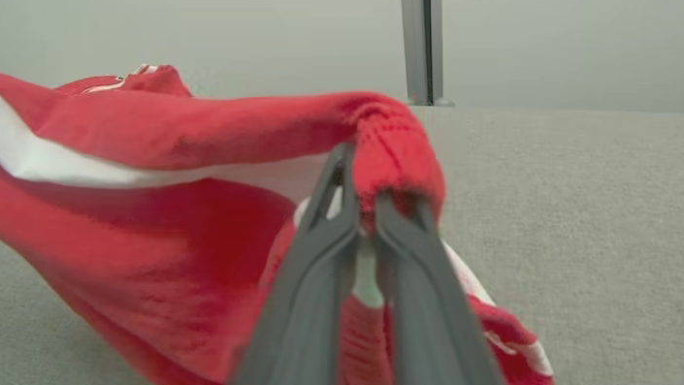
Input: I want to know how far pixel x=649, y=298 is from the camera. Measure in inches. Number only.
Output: 10.4
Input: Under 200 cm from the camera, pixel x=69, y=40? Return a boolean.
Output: True
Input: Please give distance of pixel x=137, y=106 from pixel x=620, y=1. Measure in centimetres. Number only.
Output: 70.2
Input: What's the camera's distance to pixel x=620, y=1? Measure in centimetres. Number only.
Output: 62.1
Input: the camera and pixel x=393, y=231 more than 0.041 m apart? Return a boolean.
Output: True
